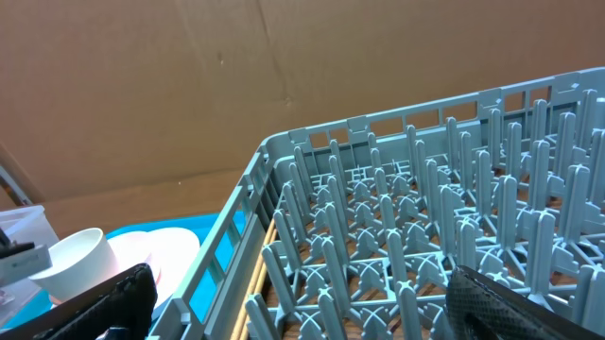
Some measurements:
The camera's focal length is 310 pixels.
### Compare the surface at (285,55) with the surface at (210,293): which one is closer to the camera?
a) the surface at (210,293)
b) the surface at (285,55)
a

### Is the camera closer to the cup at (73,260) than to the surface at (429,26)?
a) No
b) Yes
b

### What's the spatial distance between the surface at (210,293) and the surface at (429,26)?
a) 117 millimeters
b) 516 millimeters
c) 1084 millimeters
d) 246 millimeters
b

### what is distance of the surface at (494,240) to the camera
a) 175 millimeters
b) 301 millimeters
b

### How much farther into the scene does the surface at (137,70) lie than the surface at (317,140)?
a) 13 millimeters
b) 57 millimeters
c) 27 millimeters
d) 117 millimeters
d

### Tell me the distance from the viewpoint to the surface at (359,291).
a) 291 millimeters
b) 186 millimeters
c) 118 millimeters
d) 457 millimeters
a

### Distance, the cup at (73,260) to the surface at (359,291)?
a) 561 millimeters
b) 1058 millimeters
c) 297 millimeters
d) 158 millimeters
c

